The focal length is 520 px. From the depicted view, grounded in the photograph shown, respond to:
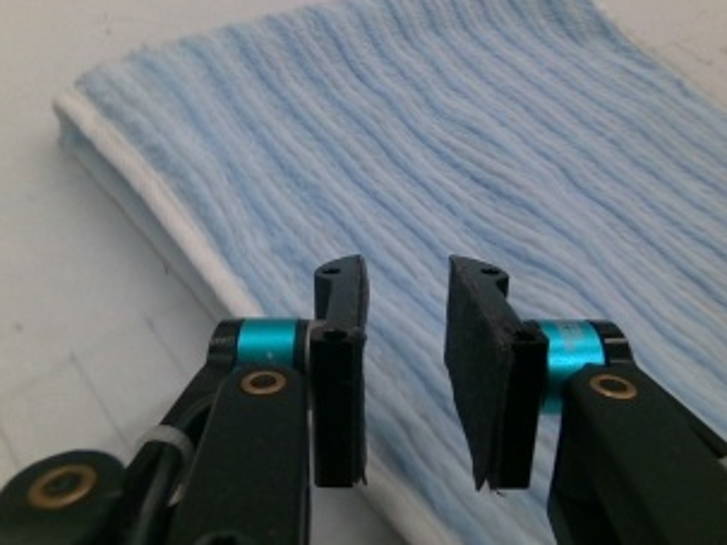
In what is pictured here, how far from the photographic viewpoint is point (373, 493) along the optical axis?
122 millimetres

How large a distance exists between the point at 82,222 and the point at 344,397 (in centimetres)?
11.3

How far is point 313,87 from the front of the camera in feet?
0.69

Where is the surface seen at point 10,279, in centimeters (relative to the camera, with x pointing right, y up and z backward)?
(-9.4, -0.2, -13.5)

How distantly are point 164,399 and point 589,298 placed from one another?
0.13m

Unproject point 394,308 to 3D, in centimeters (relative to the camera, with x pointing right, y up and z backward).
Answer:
(0.9, -1.1, -15.3)

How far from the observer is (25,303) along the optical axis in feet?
0.43

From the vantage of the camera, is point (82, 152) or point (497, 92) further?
point (497, 92)

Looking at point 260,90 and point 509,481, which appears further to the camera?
point 260,90

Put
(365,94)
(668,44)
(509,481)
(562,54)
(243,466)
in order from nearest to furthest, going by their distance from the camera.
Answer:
1. (243,466)
2. (509,481)
3. (365,94)
4. (562,54)
5. (668,44)

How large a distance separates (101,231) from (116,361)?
0.04 m

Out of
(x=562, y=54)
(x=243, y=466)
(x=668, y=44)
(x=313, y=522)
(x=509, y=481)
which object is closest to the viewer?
(x=243, y=466)

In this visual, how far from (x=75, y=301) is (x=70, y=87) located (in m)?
0.08

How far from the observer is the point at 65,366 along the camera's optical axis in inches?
4.90

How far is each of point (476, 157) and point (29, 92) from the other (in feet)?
0.54

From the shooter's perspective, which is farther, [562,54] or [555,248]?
[562,54]

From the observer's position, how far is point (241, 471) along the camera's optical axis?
0.182 ft

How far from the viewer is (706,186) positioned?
0.23 meters

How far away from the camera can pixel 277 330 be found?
0.09 meters

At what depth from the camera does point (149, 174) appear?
6.31 inches

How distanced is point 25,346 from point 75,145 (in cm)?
7.3

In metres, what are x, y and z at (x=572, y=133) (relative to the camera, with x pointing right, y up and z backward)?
(0.093, 0.062, -0.234)

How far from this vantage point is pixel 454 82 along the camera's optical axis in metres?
0.24
